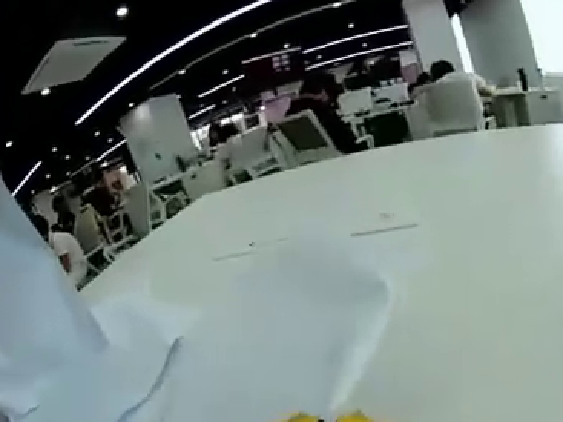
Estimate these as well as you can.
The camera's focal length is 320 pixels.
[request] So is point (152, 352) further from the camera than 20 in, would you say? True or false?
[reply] false
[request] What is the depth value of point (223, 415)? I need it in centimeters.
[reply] 18.6 cm
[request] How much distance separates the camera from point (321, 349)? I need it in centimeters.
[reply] 21.8 cm
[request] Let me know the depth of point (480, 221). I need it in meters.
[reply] 0.310 m
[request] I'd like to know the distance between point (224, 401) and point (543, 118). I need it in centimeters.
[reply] 328.7 cm
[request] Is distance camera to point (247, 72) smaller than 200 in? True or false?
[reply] true
